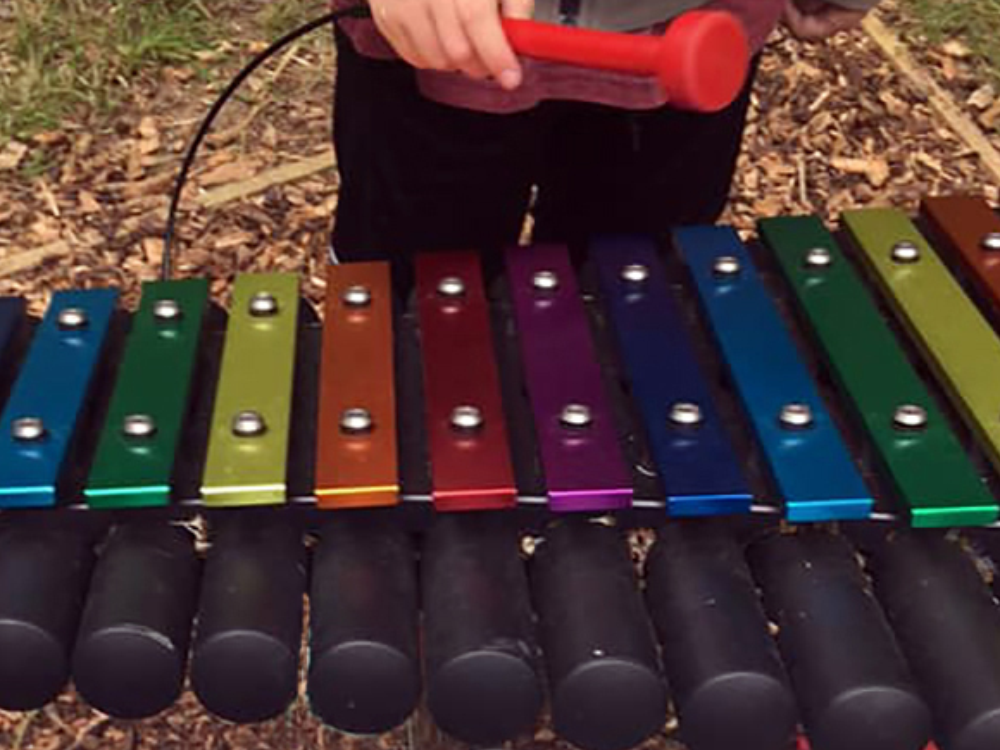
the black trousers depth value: 1.35 metres
